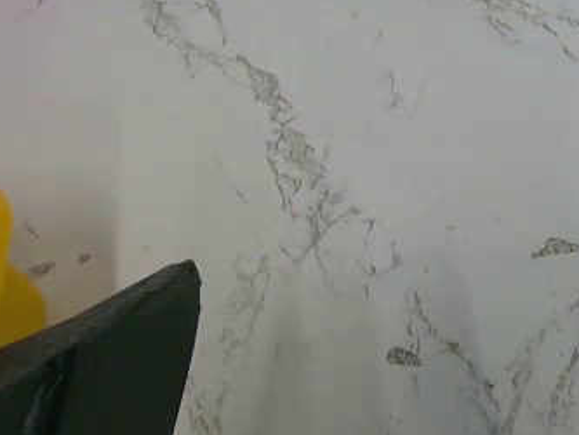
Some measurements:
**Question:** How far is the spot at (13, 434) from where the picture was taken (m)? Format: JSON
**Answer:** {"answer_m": 0.086}

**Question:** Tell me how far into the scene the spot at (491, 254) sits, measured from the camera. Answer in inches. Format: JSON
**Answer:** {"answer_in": 8.7}

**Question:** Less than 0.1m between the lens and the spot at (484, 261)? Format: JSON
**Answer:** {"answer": false}

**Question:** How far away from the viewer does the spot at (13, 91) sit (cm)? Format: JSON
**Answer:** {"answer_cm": 28.6}

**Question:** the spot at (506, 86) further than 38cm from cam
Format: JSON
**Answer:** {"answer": false}

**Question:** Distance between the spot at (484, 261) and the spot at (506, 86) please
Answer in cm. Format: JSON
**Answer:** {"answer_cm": 7.3}

